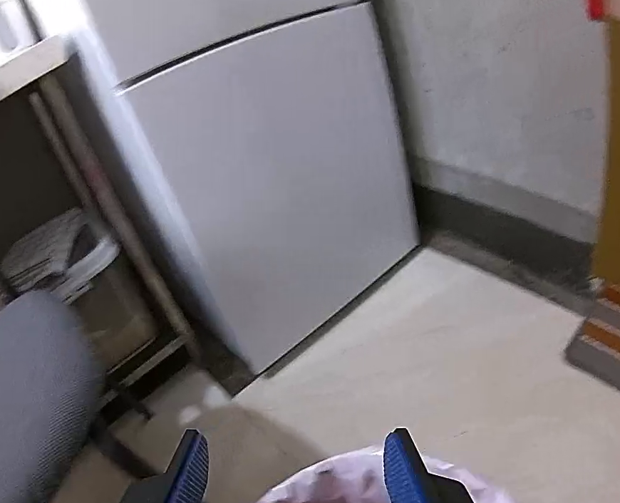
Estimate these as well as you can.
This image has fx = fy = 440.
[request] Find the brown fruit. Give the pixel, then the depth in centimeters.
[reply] not in view
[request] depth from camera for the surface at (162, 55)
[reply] 55.1 centimetres
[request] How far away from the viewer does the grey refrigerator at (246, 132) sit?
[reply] 67.5 centimetres
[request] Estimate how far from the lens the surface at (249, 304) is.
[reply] 78.1 centimetres
